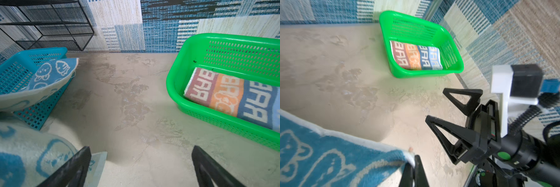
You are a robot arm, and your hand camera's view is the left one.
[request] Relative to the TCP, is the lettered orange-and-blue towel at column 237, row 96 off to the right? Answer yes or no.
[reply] Yes.
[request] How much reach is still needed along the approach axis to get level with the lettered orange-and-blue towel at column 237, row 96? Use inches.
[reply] About 6.9in along the axis.
